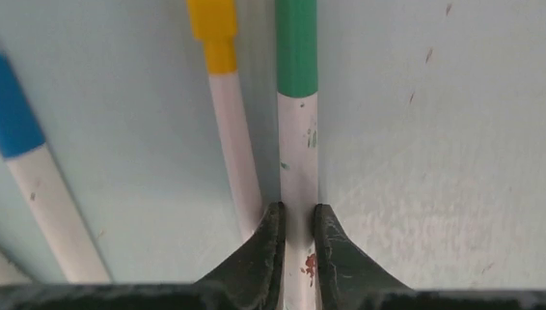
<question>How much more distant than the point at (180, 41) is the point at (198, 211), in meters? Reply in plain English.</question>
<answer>Just about 0.024 meters.</answer>
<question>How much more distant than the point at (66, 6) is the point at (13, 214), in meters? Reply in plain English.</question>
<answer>Just about 0.027 meters.</answer>
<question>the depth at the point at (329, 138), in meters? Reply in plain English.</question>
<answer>The camera is 0.144 meters from the point at (329, 138).</answer>
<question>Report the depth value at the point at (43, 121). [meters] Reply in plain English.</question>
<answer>Roughly 0.140 meters.</answer>
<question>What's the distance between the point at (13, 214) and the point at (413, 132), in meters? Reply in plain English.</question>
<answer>Around 0.144 meters.</answer>
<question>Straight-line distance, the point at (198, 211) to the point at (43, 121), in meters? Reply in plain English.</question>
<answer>About 0.058 meters.</answer>
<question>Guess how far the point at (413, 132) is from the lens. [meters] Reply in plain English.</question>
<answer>0.143 meters or so.</answer>
